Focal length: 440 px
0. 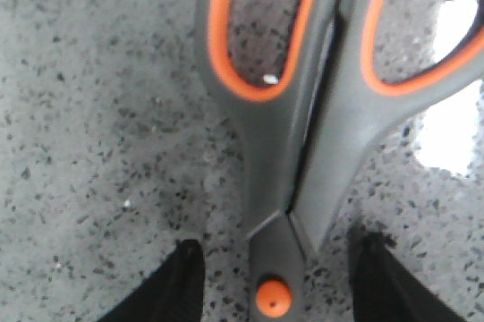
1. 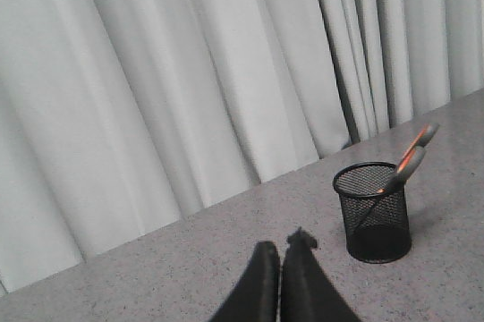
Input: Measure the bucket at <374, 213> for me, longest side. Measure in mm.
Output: 123
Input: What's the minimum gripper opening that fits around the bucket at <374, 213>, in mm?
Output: 74
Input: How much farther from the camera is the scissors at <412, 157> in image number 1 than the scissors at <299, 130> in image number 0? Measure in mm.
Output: 368
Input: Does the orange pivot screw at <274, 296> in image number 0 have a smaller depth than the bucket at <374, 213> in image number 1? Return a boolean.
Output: true
